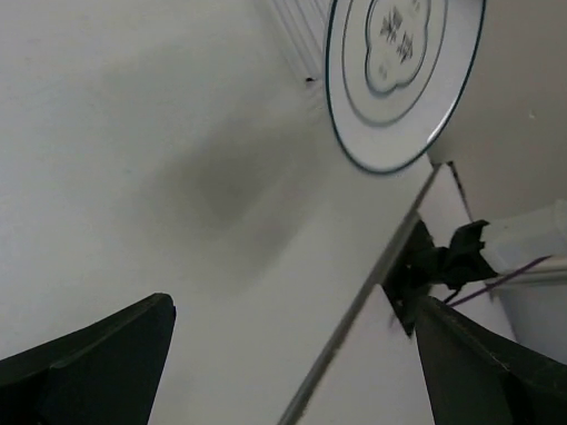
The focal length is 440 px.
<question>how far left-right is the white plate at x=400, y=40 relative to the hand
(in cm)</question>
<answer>That's 6.7 cm right.</answer>
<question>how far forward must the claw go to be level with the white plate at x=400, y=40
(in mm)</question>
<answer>About 218 mm.</answer>
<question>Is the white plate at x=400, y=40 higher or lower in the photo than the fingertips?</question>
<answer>The white plate at x=400, y=40 is higher in the photo.</answer>
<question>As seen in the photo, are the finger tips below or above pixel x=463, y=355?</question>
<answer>In the photo, the finger tips are above pixel x=463, y=355.</answer>
